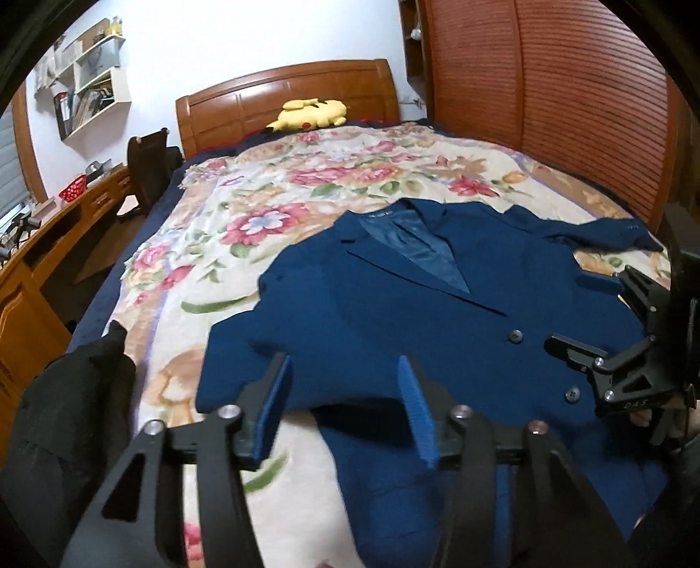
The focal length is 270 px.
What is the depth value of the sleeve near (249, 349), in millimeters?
About 281 mm

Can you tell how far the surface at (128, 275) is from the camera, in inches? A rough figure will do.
About 19 in

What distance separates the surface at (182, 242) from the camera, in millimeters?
About 577 mm

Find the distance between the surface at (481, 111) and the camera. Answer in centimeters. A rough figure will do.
About 98 cm

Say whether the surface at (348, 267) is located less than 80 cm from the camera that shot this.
Yep

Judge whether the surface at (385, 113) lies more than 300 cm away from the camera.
Nope

